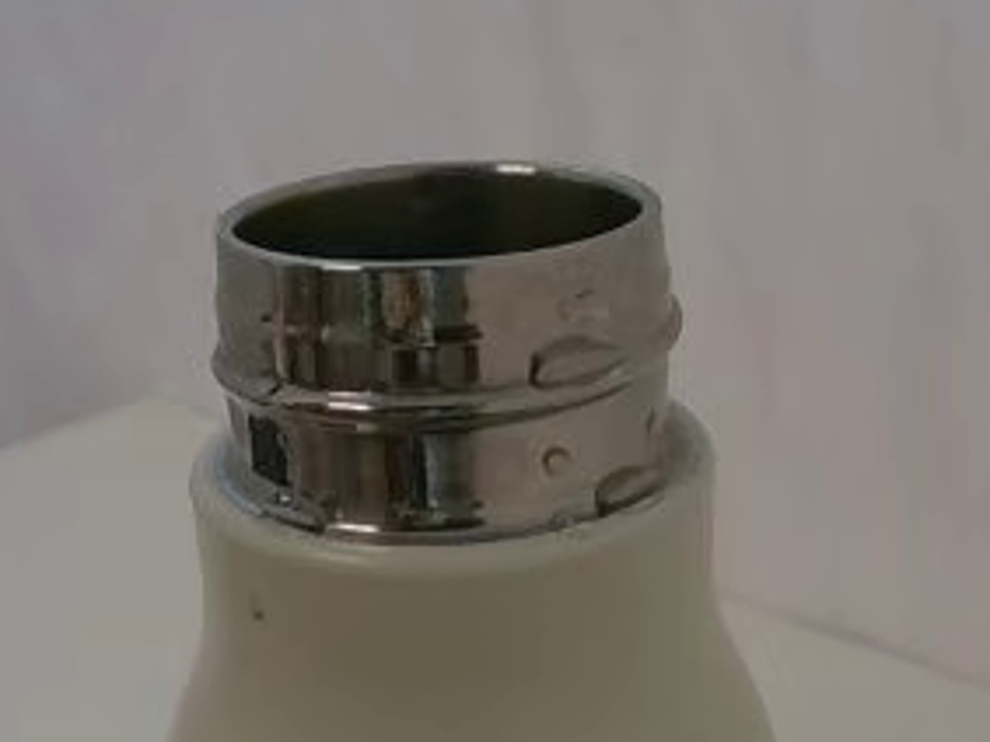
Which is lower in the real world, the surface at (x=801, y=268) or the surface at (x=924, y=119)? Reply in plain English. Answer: It's the surface at (x=801, y=268).
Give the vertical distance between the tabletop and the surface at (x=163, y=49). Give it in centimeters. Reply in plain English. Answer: It's 19.6 cm up.
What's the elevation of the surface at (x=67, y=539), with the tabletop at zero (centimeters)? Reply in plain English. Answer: Its height is 0.0 cm.
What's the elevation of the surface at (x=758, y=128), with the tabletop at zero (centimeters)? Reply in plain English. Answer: It's 18.4 cm up.
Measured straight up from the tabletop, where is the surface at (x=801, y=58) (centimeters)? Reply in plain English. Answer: Its height is 20.7 cm.
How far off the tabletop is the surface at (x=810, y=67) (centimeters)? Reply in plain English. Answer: Its height is 20.4 cm.
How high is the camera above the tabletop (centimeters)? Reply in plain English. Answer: The camera is at 26.8 cm.
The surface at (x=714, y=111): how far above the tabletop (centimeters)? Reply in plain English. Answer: It's 18.8 cm up.
